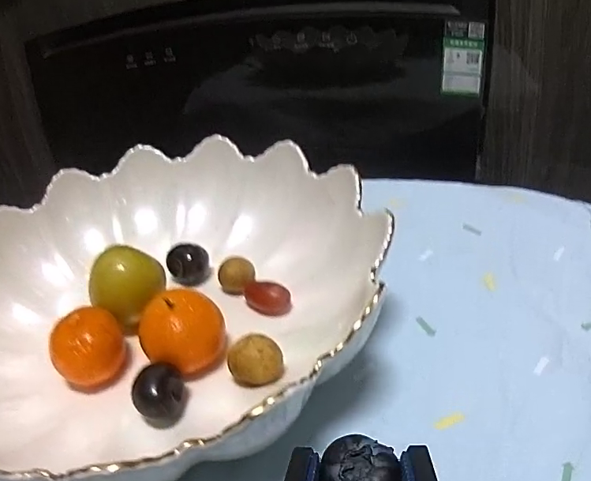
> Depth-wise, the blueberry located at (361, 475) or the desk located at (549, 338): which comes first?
blueberry
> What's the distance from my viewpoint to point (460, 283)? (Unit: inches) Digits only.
11.6
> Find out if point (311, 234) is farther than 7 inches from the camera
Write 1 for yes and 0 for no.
1
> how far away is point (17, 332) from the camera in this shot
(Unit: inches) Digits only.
11.0
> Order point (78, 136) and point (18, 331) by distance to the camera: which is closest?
point (18, 331)
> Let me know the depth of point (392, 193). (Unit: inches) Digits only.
15.7
